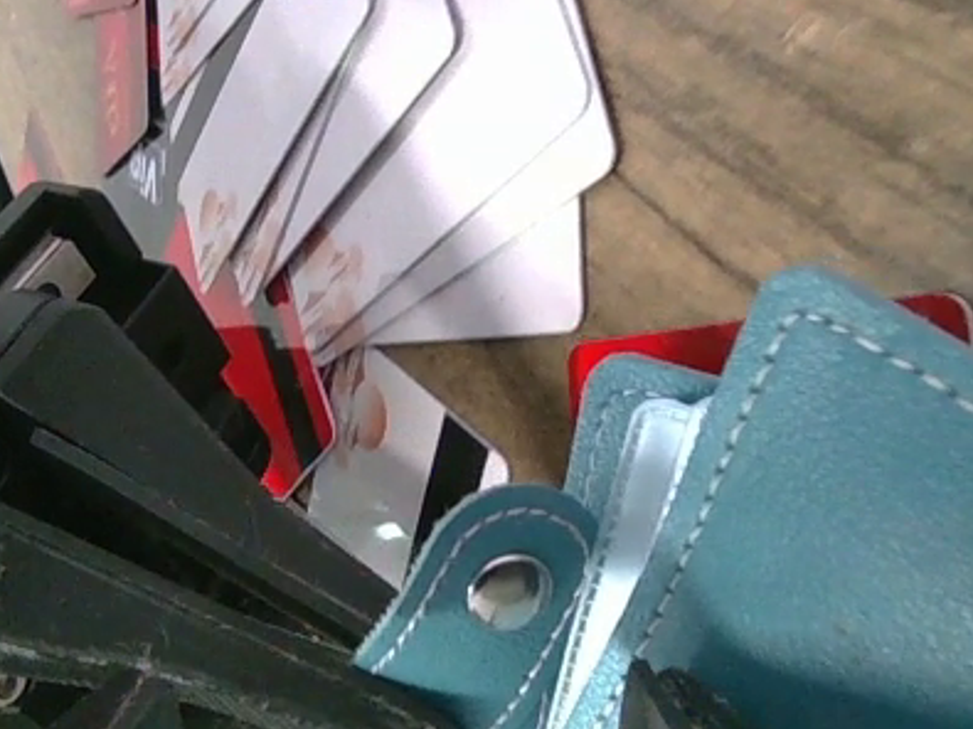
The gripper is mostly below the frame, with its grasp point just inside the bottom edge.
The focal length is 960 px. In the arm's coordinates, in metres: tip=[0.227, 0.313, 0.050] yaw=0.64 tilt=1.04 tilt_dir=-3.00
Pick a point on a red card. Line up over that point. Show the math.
Red card: pixel (700, 348)
Going straight down, the gripper lands at: (562, 687)
Gap right in the picture: about 0.005 m
Gap up in the picture: about 0.037 m
Picture right, in the arm's axes = (cos(yaw), sin(yaw)) = (cos(0.64), sin(0.64)) = (0.802, 0.597)
Picture up, in the arm's axes = (-sin(yaw), cos(yaw)) = (-0.597, 0.802)
Move = gap right * picture right + gap up * picture up = 0.005 * (0.802, 0.597) + 0.037 * (-0.597, 0.802) = (-0.018, 0.033) m
Target = tip + move = (0.227, 0.313) + (-0.018, 0.033) = (0.209, 0.346) m
Distance to move = sqrt((-0.018)^2 + 0.033^2) = 0.038 m
Lined up before moving (within 0.02 m)? 0.038 >= 0.02, so no
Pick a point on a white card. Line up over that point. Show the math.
White card: pixel (311, 11)
Going straight down, the gripper lands at: (562, 687)
Gap right in the picture: about -0.083 m
Gap up in the picture: about 0.103 m
Picture right, in the arm's axes = (cos(yaw), sin(yaw)) = (cos(0.64), sin(0.64)) = (0.802, 0.597)
Picture up, in the arm's axes = (-sin(yaw), cos(yaw)) = (-0.597, 0.802)
Move = gap right * picture right + gap up * picture up = -0.083 * (0.802, 0.597) + 0.103 * (-0.597, 0.802) = (-0.128, 0.033) m
Target = tip + move = (0.227, 0.313) + (-0.128, 0.033) = (0.099, 0.346) m
Distance to move = sqrt((-0.128)^2 + 0.033^2) = 0.132 m
Lined up before moving (within 0.02 m)? 0.132 >= 0.02, so no
